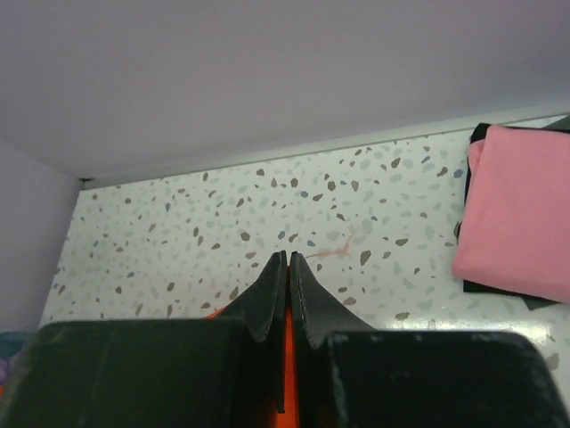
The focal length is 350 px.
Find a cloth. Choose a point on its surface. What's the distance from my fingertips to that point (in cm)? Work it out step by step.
Where the fingertips would meet: pixel (288, 261), depth: about 14.9 cm
Cloth: pixel (513, 250), depth: about 40.9 cm
Ahead = object depth - fingertip depth = 40.9 - 14.9 = 26.0 cm
Right of the fingertips: about 26.2 cm
Down from the fingertips: about 1.8 cm
Straight-line distance = sqrt(ahead^2 + right^2 + down^2) = sqrt(26.0^2 + 26.2^2 + 1.8^2) = 37.0 cm
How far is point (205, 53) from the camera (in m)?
0.471
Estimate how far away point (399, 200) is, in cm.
54.6
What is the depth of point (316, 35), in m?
0.435
